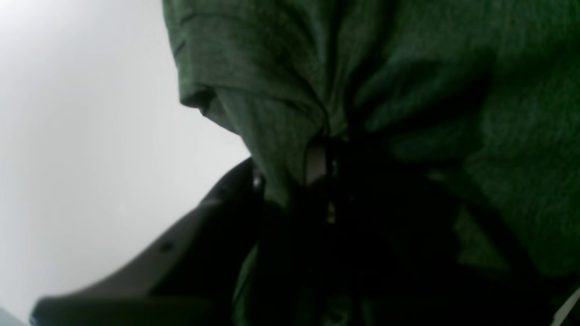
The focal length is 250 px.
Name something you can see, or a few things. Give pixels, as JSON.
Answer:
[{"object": "t-shirt", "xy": [408, 81]}]

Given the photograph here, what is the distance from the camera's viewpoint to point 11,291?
20.6 centimetres

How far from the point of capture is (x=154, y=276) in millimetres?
53

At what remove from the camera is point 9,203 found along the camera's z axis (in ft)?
0.539
